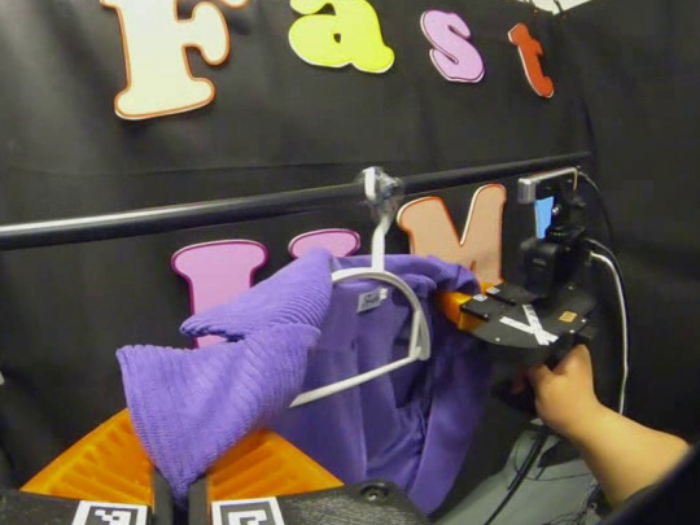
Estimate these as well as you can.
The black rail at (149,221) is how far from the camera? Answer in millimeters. 208 mm or so.
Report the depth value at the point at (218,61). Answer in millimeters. About 571 mm.
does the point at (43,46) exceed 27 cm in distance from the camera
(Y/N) Y
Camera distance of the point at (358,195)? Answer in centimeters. The camera is 30.1 cm from the point at (358,195).
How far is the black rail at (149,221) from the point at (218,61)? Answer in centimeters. 50.5 cm
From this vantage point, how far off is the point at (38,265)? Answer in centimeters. Looks like 46.6 cm.
